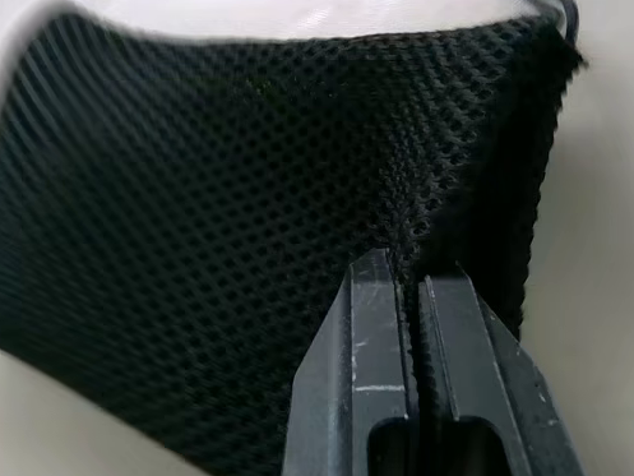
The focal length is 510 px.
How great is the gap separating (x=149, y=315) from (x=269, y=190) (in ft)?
0.127

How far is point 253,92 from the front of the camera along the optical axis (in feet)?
0.412

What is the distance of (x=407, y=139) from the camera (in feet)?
0.324

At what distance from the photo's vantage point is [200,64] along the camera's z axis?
0.133m

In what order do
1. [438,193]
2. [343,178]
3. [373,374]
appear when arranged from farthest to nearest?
[343,178] > [438,193] > [373,374]

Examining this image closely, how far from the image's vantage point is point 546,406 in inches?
2.42

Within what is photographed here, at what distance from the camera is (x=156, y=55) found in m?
0.142

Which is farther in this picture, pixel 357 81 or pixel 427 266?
pixel 357 81

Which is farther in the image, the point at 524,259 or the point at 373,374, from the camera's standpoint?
the point at 524,259

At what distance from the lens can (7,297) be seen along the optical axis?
14.5 centimetres

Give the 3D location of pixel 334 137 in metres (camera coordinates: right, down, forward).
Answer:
(0.004, -0.022, 0.114)

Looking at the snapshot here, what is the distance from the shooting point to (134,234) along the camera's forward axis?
126 mm

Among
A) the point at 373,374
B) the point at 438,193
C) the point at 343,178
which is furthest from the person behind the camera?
the point at 343,178

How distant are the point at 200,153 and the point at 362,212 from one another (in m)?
0.046

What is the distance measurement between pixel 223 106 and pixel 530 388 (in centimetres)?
9.7

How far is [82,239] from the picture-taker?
134mm

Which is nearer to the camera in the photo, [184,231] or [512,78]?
[512,78]

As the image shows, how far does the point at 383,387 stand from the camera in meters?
0.062

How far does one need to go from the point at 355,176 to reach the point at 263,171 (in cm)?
2.4

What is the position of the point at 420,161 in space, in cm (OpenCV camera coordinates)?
(1.9, -1.4, 9.3)

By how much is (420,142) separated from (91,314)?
0.087 m

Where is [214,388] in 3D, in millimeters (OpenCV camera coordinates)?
(-20, 31, 106)

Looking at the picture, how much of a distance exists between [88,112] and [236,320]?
3.18 inches
